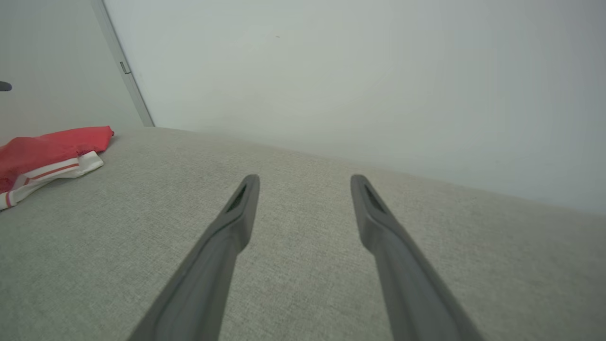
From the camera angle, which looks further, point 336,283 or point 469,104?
point 469,104

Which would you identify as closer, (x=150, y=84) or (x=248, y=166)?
(x=248, y=166)

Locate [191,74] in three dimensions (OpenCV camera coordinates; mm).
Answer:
(-292, -244, 604)

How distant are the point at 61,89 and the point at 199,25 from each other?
0.41 m

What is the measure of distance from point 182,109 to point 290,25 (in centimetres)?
43.9

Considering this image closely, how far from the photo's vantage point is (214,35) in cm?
51.2

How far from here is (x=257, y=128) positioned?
588 mm

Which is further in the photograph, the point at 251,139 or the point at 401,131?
the point at 251,139

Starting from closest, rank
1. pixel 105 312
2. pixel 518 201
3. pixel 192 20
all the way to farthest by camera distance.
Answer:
pixel 105 312 → pixel 518 201 → pixel 192 20

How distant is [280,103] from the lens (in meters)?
0.52

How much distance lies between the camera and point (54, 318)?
0.16m

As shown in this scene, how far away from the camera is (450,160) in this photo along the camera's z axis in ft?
1.36

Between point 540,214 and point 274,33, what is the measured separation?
0.49m

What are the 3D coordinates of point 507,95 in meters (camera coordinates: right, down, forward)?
(0.306, -0.107, 0.335)

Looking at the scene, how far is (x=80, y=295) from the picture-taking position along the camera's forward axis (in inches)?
6.77

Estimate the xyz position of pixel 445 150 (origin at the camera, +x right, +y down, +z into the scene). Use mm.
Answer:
(255, -30, 412)

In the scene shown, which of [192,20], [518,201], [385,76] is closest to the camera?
[518,201]

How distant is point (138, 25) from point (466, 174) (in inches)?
33.53

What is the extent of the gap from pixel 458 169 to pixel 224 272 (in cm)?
46.3

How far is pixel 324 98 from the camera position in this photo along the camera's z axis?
0.47 metres

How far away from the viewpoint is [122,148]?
1.367 feet

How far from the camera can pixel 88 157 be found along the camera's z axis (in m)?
0.34

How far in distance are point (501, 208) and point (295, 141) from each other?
0.40 metres
